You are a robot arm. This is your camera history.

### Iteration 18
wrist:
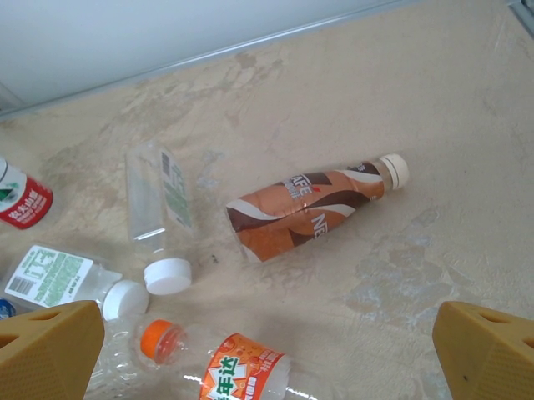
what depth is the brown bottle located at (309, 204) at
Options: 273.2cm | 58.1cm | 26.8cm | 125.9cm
26.8cm

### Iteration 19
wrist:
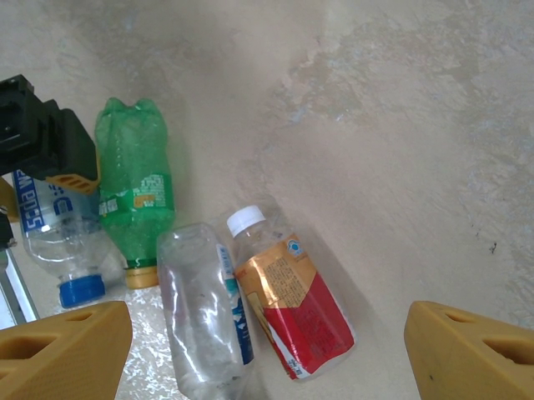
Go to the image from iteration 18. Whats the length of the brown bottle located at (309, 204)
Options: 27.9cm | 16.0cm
16.0cm
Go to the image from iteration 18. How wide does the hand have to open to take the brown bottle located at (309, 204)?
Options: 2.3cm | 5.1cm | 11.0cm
5.1cm
